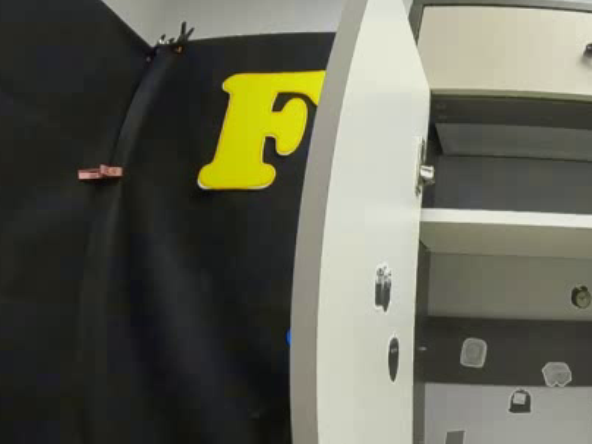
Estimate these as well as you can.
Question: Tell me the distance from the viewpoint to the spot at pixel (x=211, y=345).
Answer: 0.881 metres

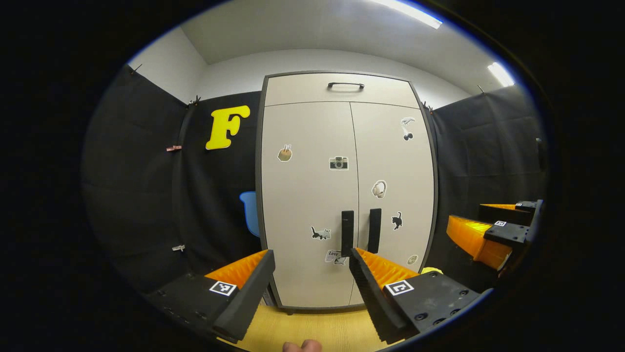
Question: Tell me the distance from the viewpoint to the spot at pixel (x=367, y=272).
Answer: 0.094 metres

